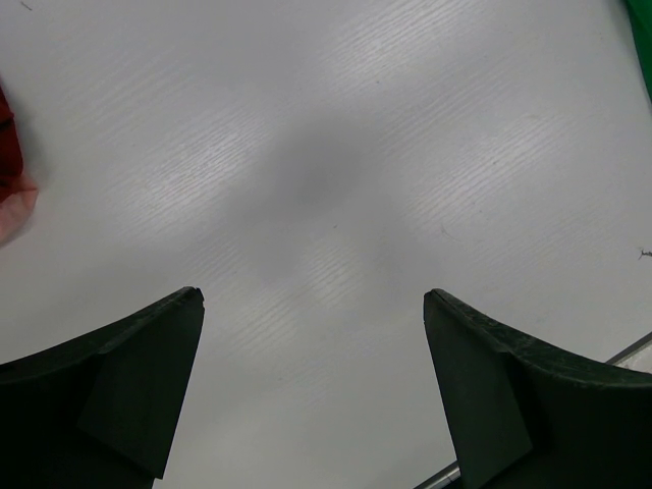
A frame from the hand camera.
the spot at (616, 269) depth estimate: 33 cm
distance camera to the spot at (576, 208): 31 cm
further back: the spot at (211, 80) or the spot at (463, 248): the spot at (463, 248)
the spot at (629, 97) to the spot at (616, 269) straight line: 13 cm
